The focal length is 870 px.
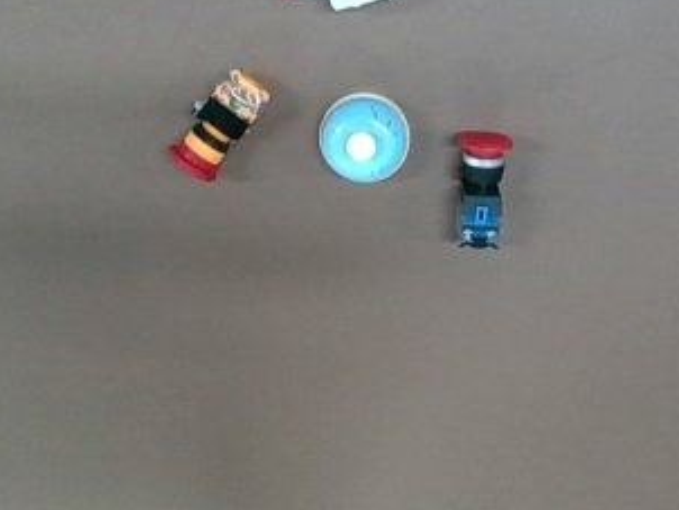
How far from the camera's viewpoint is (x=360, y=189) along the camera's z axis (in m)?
0.639

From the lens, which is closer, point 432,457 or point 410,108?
point 410,108

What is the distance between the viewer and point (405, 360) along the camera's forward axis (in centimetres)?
67.6

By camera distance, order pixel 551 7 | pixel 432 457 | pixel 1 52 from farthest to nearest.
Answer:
pixel 432 457, pixel 1 52, pixel 551 7

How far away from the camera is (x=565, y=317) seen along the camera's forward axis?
65.5 centimetres

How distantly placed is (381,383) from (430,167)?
176 millimetres

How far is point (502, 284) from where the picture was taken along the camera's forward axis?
0.651 meters

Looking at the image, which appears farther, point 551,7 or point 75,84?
point 75,84

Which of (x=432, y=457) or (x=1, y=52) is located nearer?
(x=1, y=52)

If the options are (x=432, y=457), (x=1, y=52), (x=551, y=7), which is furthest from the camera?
(x=432, y=457)

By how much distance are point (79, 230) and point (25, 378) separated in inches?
5.25

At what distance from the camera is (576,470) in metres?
0.693

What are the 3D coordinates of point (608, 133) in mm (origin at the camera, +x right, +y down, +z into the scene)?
(194, -87, 610)

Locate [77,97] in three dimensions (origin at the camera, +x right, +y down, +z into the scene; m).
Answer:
(-0.186, -0.113, 0.635)

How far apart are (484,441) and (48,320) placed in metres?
0.353

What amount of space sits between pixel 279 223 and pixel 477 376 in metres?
0.193

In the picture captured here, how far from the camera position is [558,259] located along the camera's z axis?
64.1cm

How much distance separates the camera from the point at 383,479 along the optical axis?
0.710m

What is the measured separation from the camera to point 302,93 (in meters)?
0.621

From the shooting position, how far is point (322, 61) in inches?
24.14

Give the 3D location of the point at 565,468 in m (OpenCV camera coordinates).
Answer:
(0.183, 0.172, 0.694)

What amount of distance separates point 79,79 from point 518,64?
31.1 cm

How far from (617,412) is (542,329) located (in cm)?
9.4
